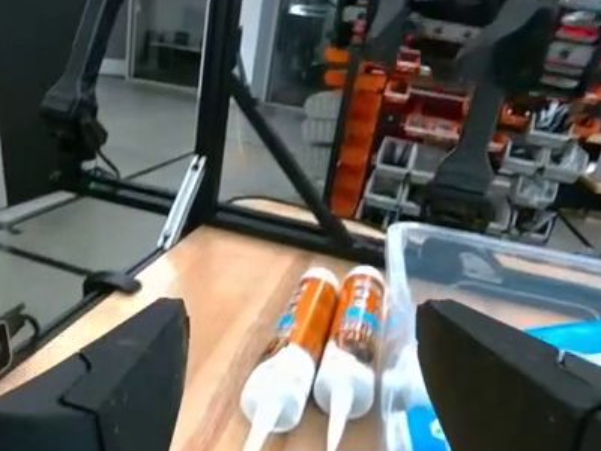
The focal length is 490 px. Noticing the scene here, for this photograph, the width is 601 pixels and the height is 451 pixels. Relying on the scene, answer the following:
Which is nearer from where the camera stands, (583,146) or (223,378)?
(223,378)

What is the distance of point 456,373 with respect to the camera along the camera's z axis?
0.292 feet

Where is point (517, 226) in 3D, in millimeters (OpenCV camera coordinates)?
(944, 3, 2224)

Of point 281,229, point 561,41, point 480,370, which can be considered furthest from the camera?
point 281,229

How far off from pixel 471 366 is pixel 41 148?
3.162 metres

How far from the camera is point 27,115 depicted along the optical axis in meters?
2.620

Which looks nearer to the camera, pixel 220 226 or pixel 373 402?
pixel 373 402

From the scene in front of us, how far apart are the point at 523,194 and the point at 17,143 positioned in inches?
101.38

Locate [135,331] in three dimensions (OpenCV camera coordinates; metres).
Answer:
(-0.028, 0.018, 0.079)

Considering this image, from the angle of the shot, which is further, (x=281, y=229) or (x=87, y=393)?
(x=281, y=229)

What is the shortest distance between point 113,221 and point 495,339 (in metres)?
2.983

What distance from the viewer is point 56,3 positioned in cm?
262.5

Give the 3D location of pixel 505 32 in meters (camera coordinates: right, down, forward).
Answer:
(0.123, -0.117, 0.306)

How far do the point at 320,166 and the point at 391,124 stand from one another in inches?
19.27

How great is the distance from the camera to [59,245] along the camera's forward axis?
7.993 ft

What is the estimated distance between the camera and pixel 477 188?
654 millimetres

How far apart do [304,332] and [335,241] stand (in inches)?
11.34

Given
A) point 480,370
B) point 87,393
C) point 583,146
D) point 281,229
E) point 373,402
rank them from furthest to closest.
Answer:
1. point 583,146
2. point 281,229
3. point 373,402
4. point 480,370
5. point 87,393

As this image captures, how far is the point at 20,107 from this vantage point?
255.3cm

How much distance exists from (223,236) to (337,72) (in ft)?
6.795

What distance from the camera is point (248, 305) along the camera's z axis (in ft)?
1.779

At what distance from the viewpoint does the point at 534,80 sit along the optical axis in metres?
0.329

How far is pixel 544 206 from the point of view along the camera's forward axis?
2064 mm
